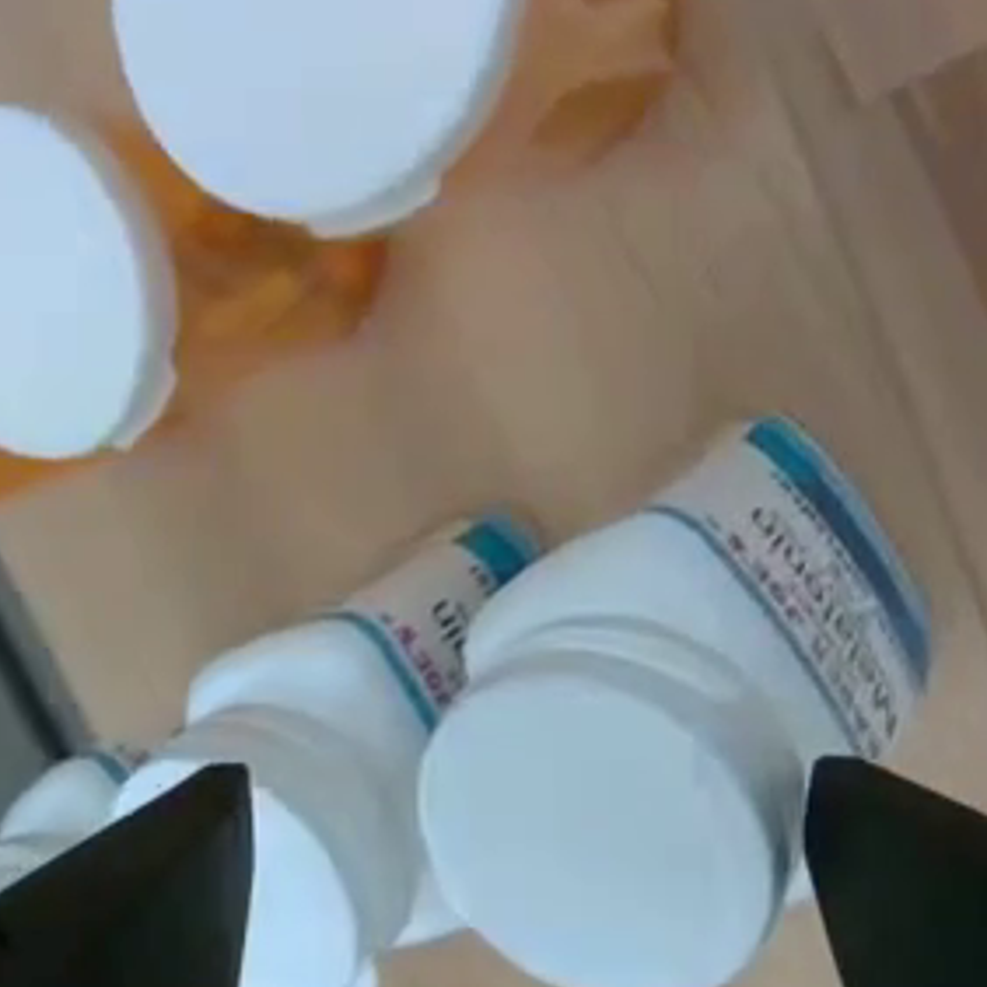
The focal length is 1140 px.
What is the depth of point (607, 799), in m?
0.12
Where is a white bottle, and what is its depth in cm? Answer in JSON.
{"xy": [610, 866], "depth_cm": 12.0}
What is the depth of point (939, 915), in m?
0.08
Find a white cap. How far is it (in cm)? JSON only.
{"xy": [29, 257], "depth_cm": 14.6}
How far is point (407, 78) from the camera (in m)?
0.11
